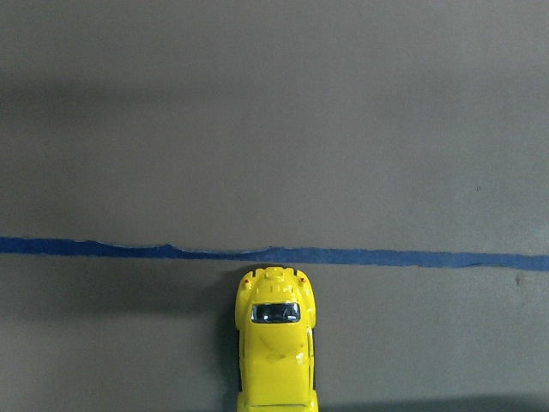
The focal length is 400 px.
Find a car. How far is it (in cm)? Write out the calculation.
Pixel: (275, 308)
Edges: (239, 340), (313, 339)
Size in pixels = √((313 - 239)² + (340 - 339)²) = 74 px
True size ≈ 4.1 cm
Depth = focal length · true size / size in pixels = 400 · 4.1 / 74 = 22.2 cm
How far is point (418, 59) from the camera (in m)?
0.248
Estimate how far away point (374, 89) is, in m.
0.248
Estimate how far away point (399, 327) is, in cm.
24.9
